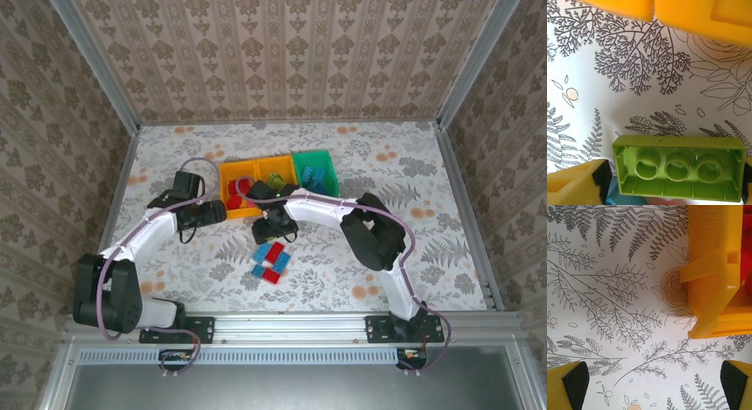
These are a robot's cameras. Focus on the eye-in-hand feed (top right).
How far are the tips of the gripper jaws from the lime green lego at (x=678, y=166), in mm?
5 millimeters.

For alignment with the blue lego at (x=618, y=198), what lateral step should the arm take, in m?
Left: 0.032 meters.

